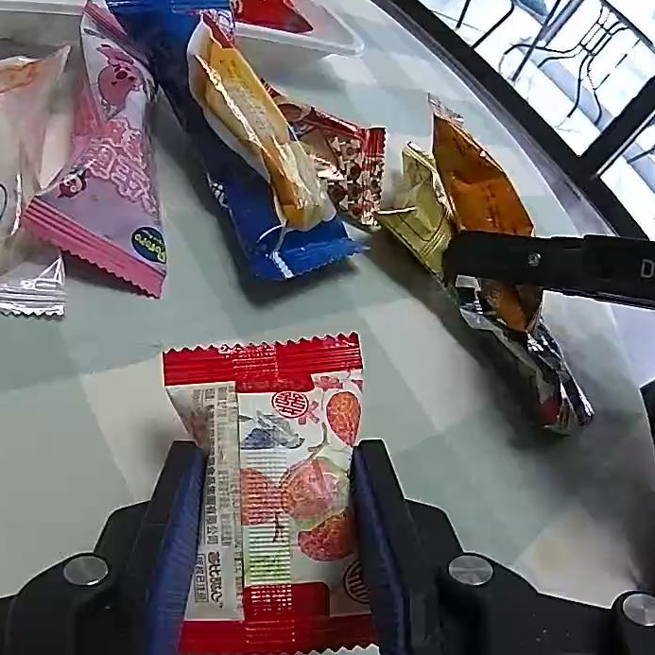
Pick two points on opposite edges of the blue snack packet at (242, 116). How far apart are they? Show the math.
Real span ~ 3.4 cm
Edge pixels: (193, 142), (273, 100)
Apparent span = sqrt((273 - 193)**2 + (142 - 100)**2) = 90 px
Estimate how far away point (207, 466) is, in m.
0.116
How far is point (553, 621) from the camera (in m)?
0.065
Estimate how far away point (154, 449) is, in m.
0.148
